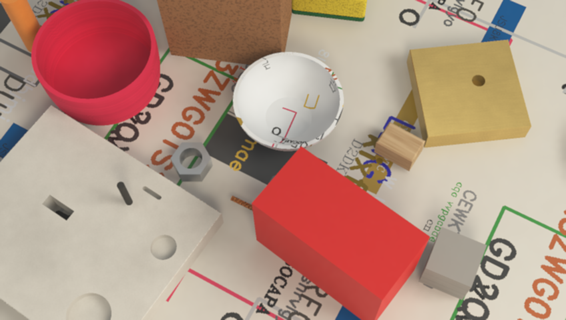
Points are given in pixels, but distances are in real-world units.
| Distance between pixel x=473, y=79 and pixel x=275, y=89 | 189mm |
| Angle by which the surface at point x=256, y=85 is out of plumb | 36 deg |
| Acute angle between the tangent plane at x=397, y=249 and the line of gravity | 90 deg |
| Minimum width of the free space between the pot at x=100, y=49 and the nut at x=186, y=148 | 58mm |
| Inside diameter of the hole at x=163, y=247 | 23mm |
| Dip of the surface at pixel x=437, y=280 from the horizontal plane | 90 deg |
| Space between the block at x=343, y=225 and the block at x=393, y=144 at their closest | 71mm |
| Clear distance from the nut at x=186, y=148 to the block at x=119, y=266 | 11mm |
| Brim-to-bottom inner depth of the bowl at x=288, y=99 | 35mm |
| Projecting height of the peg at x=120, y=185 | 39mm |
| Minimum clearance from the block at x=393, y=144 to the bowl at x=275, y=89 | 40mm |
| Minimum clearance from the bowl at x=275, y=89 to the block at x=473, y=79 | 74mm |
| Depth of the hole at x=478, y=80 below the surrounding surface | 10mm |
